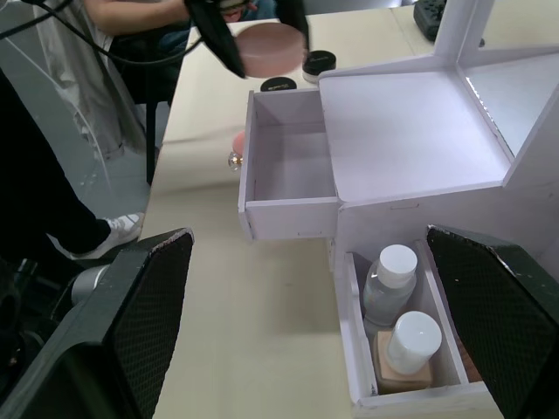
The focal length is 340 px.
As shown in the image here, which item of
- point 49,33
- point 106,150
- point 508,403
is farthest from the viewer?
point 106,150

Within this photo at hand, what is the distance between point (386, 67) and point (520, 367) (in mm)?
333

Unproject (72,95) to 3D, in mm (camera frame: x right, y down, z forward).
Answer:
(-624, -330, 1016)

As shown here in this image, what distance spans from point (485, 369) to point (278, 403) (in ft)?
0.799

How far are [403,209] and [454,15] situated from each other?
20.1 centimetres

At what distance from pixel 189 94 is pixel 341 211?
0.409 meters

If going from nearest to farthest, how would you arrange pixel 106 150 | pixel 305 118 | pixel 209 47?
pixel 209 47 < pixel 305 118 < pixel 106 150

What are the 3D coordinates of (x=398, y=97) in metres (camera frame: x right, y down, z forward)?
(0.107, -0.100, 0.315)

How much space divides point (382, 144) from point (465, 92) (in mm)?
106

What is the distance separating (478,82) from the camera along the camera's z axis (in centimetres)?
31.1

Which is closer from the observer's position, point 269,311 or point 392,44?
point 269,311

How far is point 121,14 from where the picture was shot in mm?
876

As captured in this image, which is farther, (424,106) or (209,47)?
(424,106)

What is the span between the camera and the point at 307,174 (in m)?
0.330

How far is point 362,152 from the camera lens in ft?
0.905

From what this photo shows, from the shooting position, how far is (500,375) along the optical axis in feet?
0.234

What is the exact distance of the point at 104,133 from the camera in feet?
3.688

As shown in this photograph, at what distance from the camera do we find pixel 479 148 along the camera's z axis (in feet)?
0.867

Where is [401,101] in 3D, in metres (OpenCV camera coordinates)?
(0.108, -0.094, 0.311)

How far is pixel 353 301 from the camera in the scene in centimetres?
26.3

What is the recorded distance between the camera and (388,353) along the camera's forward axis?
0.216m

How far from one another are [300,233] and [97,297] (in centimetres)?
22.4

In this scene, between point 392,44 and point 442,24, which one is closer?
point 442,24
